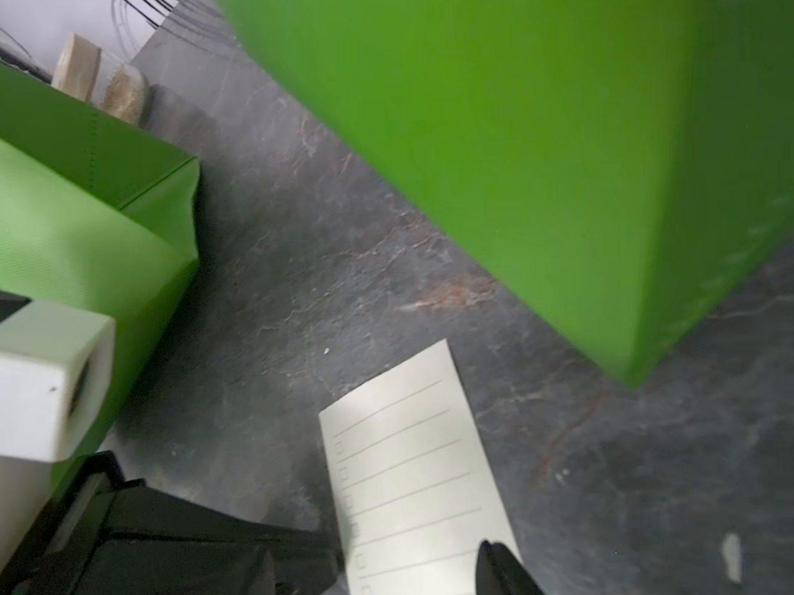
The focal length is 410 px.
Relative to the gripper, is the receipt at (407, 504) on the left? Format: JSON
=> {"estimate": false}
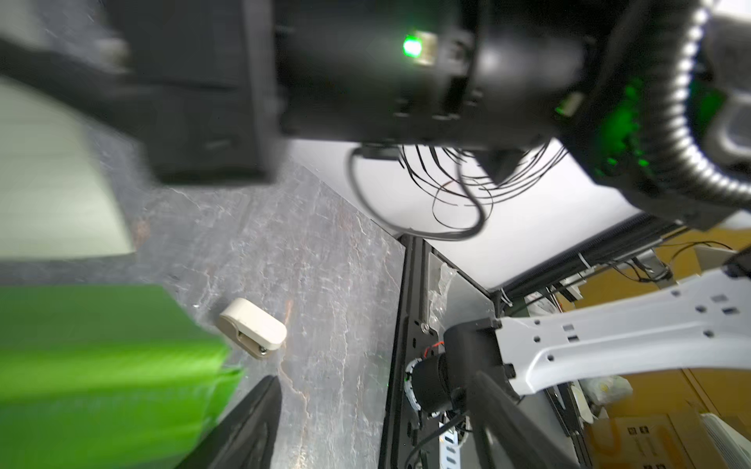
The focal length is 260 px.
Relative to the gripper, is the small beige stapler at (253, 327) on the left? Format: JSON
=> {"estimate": true}
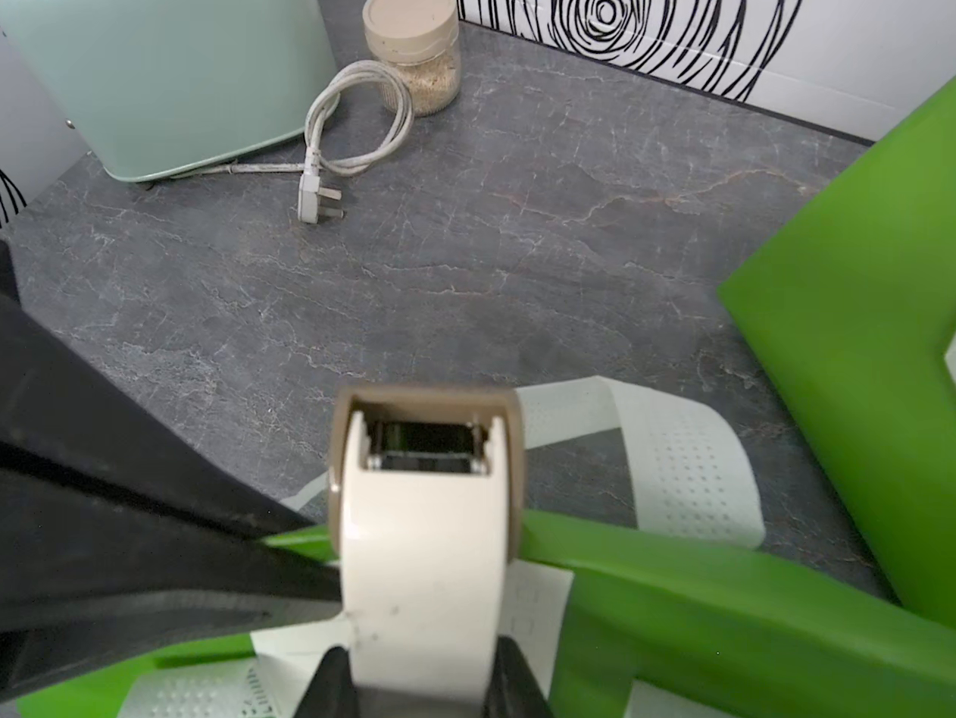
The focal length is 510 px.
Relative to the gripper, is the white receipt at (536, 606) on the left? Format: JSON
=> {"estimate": false}
